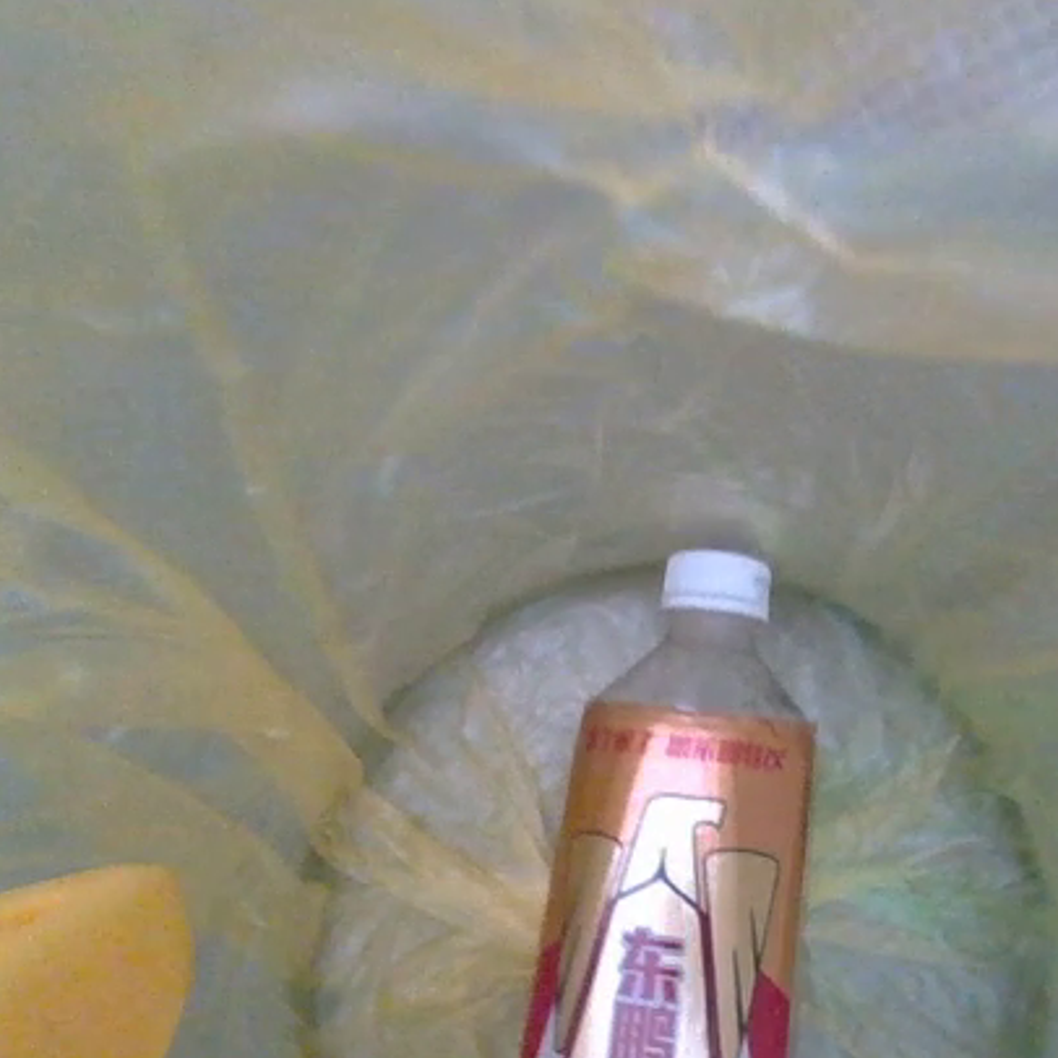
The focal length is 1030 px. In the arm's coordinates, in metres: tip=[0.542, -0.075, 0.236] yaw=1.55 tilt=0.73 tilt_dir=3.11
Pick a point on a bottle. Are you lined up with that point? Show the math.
Bottle: at (665, 970)
Spot straight below the gripper: (690, 842)
Offset right in the picture ≈ -0.006 m
Offset up in the picture ≈ -0.023 m
Picture right, in the arm's axes = (cos(yaw), sin(yaw)) = (cos(1.55), sin(1.55)) = (0.021, 1.000)
Picture up, in the arm's axes = (-sin(yaw), cos(yaw)) = (-1.000, 0.021)
Move = offset right * picture right + offset up * picture up = -0.006 * (0.021, 1.000) + (-0.023) * (-1.000, 0.021) = (0.023, -0.006) m
Target = tip + move = (0.542, -0.075) + (0.023, -0.006) = (0.565, -0.081) m
Length of the move = sqrt(0.023^2 + (-0.006)^2) = 0.024 m
Lined up (within 0.02 m)? 0.024 >= 0.02, so no
